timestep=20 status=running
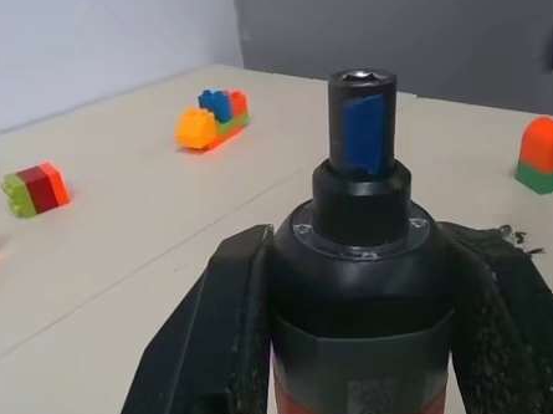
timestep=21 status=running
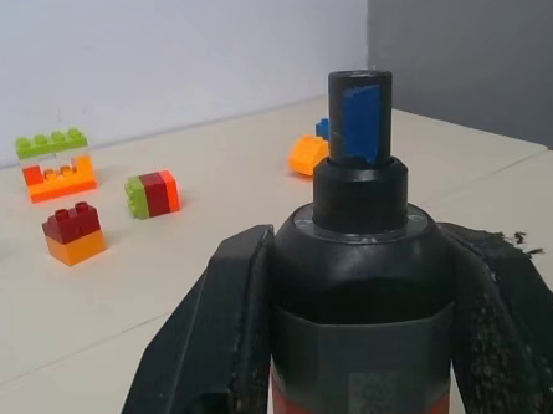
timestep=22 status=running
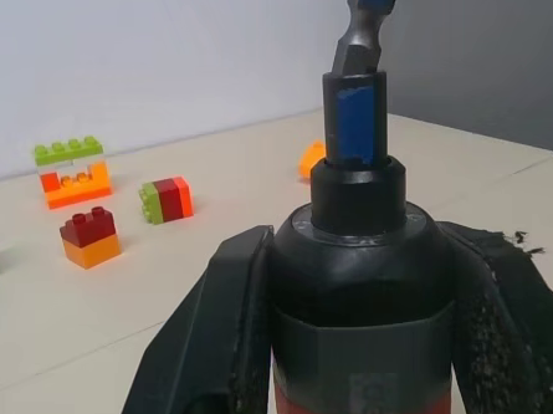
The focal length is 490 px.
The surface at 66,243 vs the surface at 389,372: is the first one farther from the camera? yes
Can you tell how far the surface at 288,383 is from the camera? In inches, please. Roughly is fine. 3 inches
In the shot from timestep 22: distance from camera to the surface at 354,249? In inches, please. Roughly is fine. 3 inches
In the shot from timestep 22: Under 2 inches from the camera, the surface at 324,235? no
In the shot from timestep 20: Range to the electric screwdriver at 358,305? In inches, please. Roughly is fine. 3 inches
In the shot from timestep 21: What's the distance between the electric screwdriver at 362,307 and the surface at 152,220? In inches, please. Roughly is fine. 15 inches
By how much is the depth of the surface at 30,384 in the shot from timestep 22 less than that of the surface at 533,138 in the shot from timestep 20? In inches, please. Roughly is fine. 4 inches
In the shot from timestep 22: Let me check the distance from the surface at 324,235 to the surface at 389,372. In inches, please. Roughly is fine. 1 inch
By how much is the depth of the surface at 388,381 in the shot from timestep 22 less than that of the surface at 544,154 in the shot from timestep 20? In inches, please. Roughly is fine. 11 inches
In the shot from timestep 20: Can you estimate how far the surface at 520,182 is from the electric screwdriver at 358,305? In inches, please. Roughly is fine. 15 inches
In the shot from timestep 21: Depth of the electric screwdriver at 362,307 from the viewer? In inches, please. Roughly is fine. 3 inches
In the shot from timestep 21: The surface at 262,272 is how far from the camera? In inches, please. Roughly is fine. 3 inches
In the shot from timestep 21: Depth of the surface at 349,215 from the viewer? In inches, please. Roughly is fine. 3 inches
